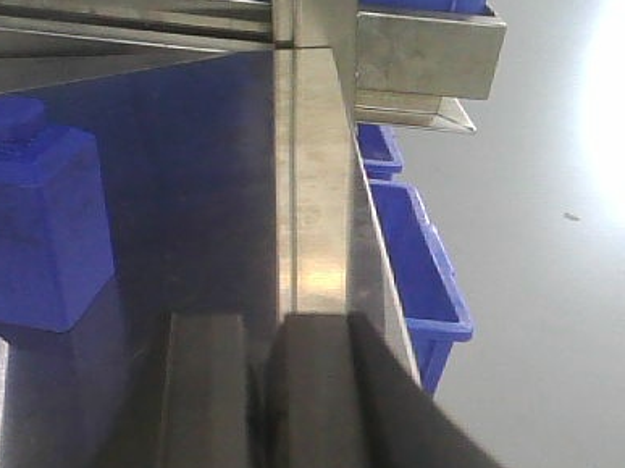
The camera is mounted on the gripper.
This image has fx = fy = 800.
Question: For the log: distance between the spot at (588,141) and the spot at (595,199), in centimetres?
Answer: The 3D distance between the spot at (588,141) and the spot at (595,199) comes to 29.0 centimeters.

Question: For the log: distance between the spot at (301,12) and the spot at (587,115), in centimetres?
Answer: The 3D distance between the spot at (301,12) and the spot at (587,115) comes to 181.5 centimeters.

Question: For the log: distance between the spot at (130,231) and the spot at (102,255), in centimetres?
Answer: The 3D distance between the spot at (130,231) and the spot at (102,255) comes to 5.3 centimeters.

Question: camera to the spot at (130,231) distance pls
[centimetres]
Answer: The distance from the camera to the spot at (130,231) is 38.7 centimeters.

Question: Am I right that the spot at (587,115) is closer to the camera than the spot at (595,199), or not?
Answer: No.

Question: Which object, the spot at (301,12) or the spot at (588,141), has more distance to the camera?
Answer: Depth comparison of the spot at (301,12) and the spot at (588,141): the farther is the spot at (588,141).

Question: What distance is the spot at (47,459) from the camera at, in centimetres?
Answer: The spot at (47,459) sits 27.4 centimeters from the camera.

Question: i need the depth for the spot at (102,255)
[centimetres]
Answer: The spot at (102,255) has a depth from the camera of 33.6 centimeters.

